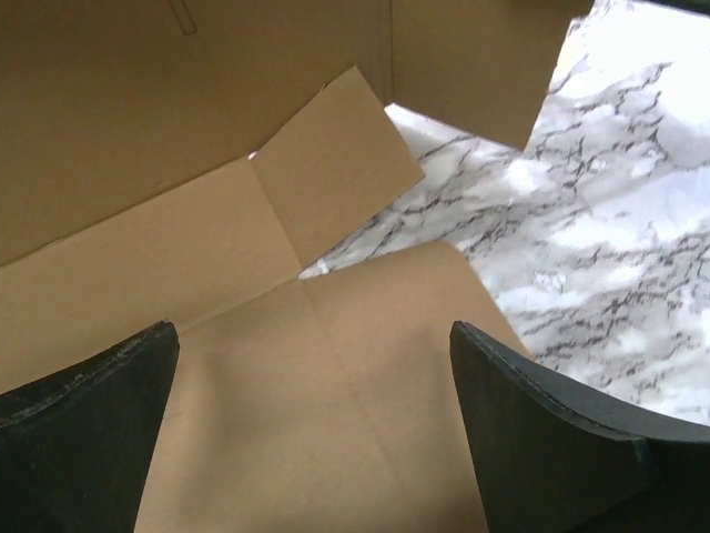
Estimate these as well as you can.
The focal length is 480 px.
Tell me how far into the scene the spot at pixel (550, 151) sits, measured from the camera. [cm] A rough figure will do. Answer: From the viewpoint of this photo, the spot at pixel (550, 151) is 20 centimetres away.
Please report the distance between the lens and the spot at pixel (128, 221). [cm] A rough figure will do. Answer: The spot at pixel (128, 221) appears at a camera distance of 20 centimetres.
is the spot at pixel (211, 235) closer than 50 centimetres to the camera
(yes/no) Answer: yes
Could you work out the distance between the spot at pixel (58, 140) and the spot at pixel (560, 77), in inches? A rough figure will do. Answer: Between the spot at pixel (58, 140) and the spot at pixel (560, 77), the distance is 8 inches.
